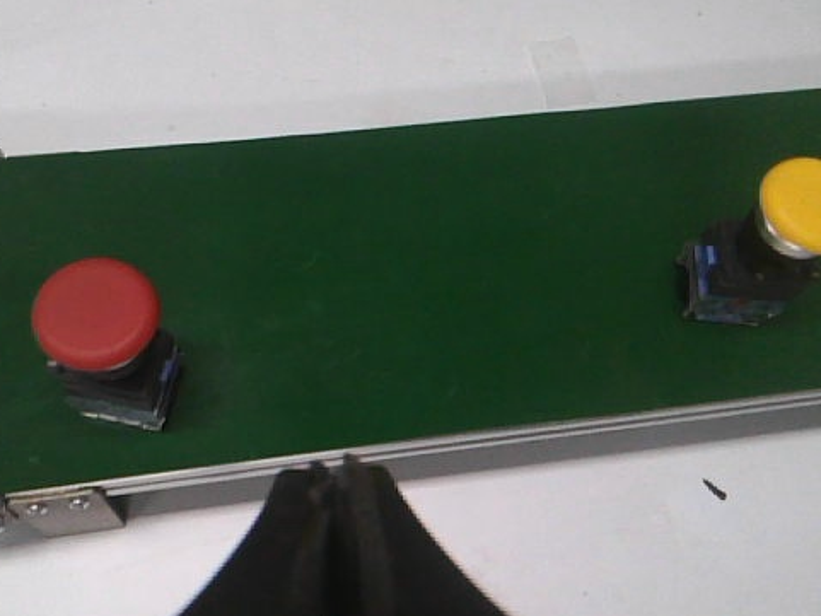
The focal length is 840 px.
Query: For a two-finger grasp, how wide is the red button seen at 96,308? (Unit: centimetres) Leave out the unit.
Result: 4.0
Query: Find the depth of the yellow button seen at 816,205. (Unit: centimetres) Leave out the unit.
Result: 29.5
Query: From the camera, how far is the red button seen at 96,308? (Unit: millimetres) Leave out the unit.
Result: 274
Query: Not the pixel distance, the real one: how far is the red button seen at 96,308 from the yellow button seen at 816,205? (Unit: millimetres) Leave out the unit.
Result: 250
